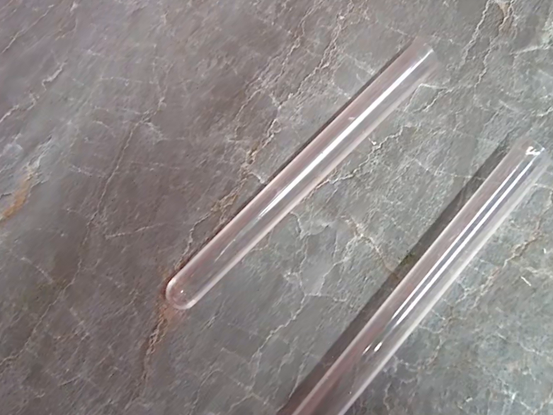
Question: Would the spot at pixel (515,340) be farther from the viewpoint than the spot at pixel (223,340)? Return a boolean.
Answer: False

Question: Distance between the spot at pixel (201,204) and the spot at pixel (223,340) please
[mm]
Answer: 59

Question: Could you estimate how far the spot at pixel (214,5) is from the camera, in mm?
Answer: 261

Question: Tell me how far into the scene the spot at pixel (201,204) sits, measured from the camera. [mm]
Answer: 225

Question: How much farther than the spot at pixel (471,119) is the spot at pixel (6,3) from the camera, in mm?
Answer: 109

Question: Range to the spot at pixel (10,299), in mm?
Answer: 239

